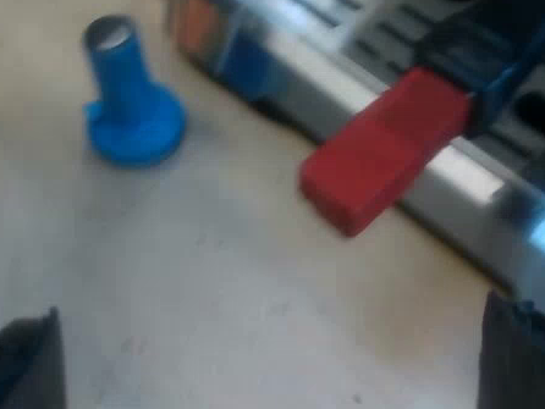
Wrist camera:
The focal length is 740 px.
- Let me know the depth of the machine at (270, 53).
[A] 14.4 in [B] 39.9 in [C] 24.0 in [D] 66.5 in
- [A] 14.4 in
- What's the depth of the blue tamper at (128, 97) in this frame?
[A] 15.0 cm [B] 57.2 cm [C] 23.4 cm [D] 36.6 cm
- [D] 36.6 cm
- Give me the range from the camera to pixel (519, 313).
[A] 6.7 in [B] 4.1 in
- [B] 4.1 in
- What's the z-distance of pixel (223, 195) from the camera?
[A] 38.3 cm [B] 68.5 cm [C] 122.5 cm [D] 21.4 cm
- [A] 38.3 cm
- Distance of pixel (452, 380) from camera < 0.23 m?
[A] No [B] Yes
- [A] No
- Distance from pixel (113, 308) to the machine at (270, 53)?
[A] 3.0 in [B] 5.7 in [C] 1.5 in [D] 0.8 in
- [B] 5.7 in
